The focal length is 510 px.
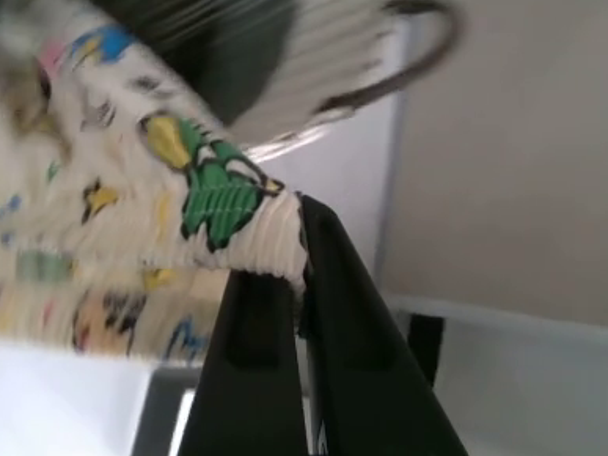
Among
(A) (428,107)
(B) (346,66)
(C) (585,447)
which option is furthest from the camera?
(A) (428,107)

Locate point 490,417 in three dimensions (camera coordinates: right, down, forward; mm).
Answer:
(381, 391, 1097)

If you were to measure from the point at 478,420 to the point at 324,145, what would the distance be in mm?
660

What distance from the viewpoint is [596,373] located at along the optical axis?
3.242ft

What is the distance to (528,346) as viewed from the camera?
3.539ft

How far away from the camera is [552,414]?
1.028 m

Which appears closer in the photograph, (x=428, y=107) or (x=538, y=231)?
(x=538, y=231)

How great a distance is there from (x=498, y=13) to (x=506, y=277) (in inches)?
22.41

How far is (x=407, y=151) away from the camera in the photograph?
1209mm

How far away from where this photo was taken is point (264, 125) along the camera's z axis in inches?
16.57

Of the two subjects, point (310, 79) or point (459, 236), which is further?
point (459, 236)

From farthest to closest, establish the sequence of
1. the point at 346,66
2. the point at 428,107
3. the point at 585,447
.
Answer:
the point at 428,107 > the point at 585,447 > the point at 346,66

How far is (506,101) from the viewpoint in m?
1.103

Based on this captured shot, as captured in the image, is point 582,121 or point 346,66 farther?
point 582,121

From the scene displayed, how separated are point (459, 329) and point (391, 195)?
0.334 meters

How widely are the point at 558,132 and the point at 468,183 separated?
0.187 meters

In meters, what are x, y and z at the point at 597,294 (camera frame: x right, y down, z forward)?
(0.511, 0.117, 0.953)

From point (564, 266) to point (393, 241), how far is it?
0.344m

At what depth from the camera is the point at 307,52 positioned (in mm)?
484

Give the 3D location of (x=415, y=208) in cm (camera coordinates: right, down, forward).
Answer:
(24.4, -4.4, 117.3)

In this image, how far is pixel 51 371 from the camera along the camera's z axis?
2.174 ft

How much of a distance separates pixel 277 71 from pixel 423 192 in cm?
73.1

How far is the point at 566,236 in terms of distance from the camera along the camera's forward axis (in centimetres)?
99.6
